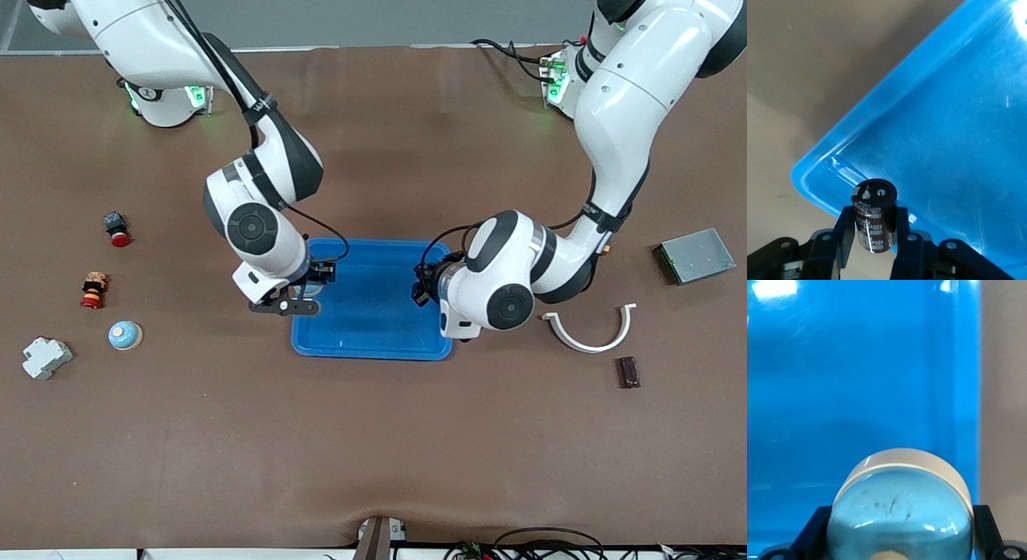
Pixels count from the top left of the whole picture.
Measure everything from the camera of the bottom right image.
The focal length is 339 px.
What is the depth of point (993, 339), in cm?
21.5
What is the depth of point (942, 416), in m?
0.218
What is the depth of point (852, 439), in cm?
23.6
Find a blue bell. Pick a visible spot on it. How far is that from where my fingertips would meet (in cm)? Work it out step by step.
Where the fingertips would meet: pixel (903, 519), depth ≈ 16.4 cm
Blue bell: pixel (902, 534), depth ≈ 11.9 cm
Forward = object depth - fingertip depth = 11.9 - 16.4 = -4.5 cm
Right of the fingertips ≈ 0.3 cm
Down from the fingertips ≈ -1.1 cm
Distance = √(forward² + right² + down²) = √((-4.5)² + 0.3² + (-1.1)²) = 4.6 cm
